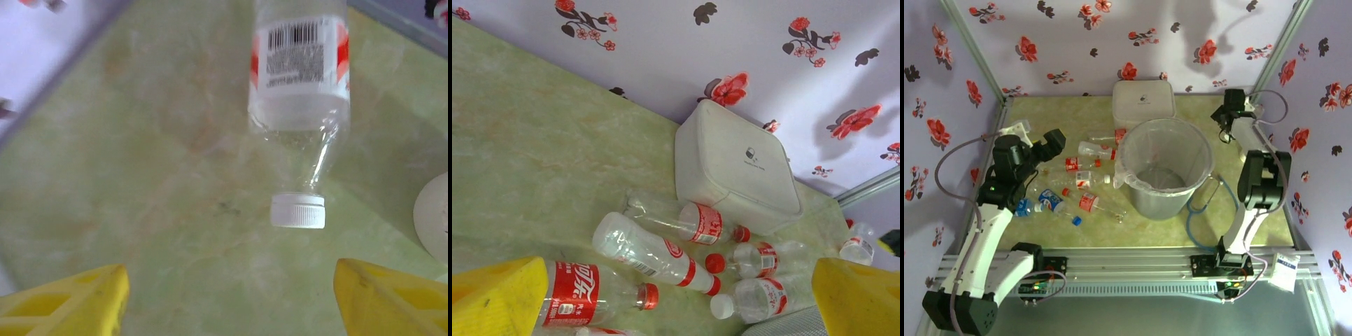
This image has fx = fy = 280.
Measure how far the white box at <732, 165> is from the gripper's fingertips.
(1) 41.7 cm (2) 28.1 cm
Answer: (1) 41.7 cm
